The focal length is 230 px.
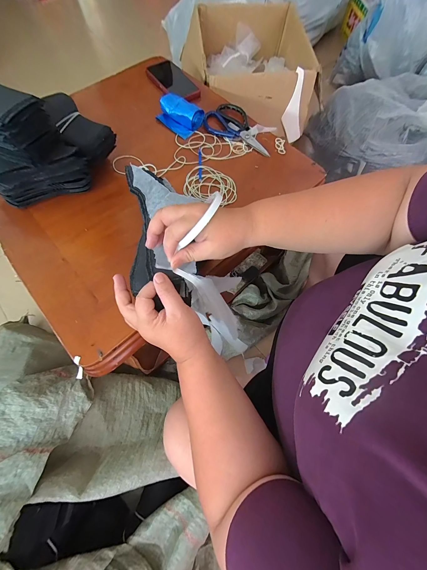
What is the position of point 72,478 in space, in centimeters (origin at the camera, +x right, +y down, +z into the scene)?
(-28.1, 38.5, 46.5)

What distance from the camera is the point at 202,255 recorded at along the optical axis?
0.295 m

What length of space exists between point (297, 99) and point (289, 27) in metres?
0.340

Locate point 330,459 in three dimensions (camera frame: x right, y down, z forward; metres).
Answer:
(0.087, 0.130, 0.174)

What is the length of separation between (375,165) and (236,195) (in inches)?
23.35

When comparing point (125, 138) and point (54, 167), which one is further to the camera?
point (125, 138)

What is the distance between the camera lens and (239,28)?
0.822 m

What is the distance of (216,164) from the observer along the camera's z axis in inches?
20.35

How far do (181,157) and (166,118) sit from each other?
0.432 feet

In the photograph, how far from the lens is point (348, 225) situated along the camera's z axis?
281 mm

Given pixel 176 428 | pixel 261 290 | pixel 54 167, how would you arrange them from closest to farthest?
pixel 176 428 < pixel 54 167 < pixel 261 290

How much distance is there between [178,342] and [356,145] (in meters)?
0.875

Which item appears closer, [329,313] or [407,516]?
[407,516]

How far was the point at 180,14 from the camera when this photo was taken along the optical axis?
1179 millimetres

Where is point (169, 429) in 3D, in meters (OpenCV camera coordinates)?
(-0.067, 0.221, 0.360)

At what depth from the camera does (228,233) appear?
278mm

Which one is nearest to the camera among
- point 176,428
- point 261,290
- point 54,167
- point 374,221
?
point 374,221

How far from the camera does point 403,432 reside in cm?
15.1

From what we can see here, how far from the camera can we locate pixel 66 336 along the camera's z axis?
0.365 meters

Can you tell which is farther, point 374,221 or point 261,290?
point 261,290

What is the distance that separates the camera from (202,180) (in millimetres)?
500

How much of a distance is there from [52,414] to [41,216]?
43.5 centimetres

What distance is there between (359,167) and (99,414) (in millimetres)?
1066
